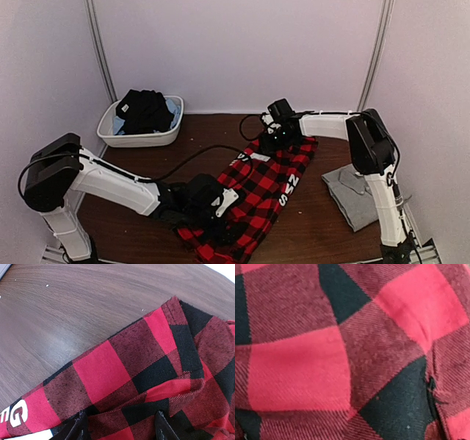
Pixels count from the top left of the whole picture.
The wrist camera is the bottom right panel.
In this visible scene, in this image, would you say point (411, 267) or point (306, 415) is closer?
point (306, 415)

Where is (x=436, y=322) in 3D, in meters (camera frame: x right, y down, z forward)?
(0.038, -0.013, 0.102)

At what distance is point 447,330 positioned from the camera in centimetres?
10.2

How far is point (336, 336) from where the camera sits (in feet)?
0.30

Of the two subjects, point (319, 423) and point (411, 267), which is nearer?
point (319, 423)

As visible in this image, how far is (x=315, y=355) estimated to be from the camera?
0.292 feet

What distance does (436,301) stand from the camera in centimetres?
10.3

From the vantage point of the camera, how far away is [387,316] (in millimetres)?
100

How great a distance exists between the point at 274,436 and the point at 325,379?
0.098 ft

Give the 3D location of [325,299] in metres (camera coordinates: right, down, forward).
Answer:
(-0.012, -0.022, 0.096)

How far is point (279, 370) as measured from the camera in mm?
84

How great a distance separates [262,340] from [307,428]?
0.04 metres

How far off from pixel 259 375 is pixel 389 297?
0.06 meters

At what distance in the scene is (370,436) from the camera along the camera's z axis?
0.09m

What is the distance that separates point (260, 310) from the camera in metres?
0.09

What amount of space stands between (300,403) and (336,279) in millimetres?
56
